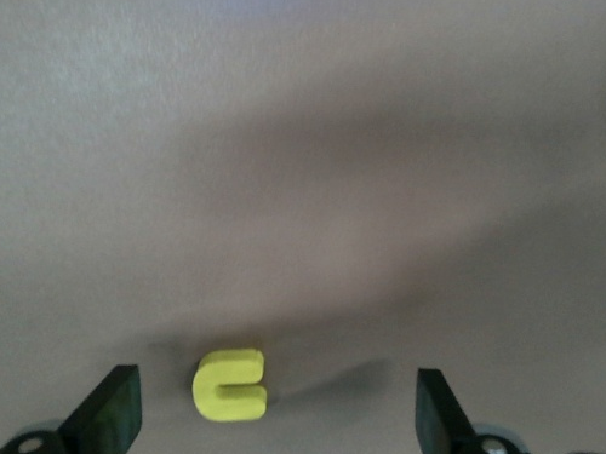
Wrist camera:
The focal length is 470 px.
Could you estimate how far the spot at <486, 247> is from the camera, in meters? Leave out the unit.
0.157
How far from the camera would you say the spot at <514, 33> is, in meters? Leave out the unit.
0.139
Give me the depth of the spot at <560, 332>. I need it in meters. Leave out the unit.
0.165
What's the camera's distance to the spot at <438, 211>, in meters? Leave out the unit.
0.153
